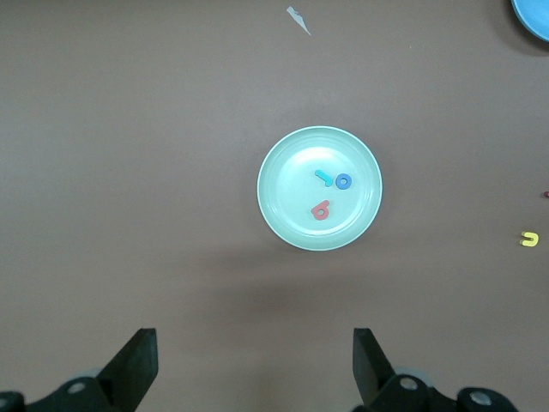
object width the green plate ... 19.6 centimetres.
